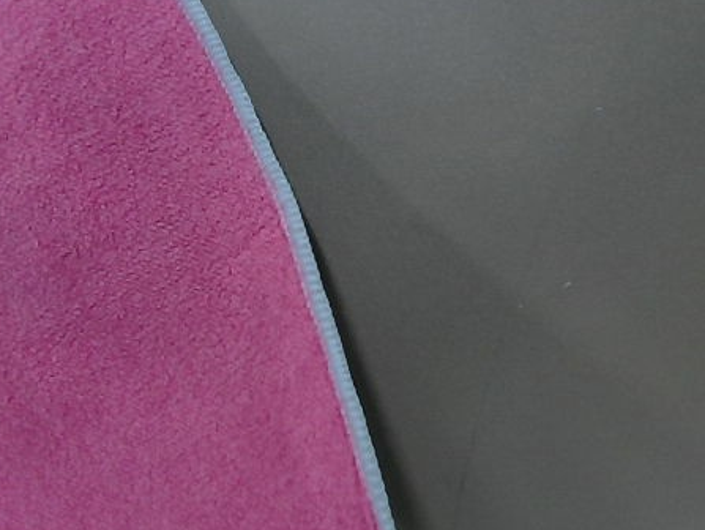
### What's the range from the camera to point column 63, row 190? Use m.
Close to 0.242 m.

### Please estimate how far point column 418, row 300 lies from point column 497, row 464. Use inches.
2.1 in or so.

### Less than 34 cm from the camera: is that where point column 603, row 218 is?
yes

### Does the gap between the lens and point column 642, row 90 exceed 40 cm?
no

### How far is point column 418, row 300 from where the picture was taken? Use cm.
Roughly 22.2 cm.

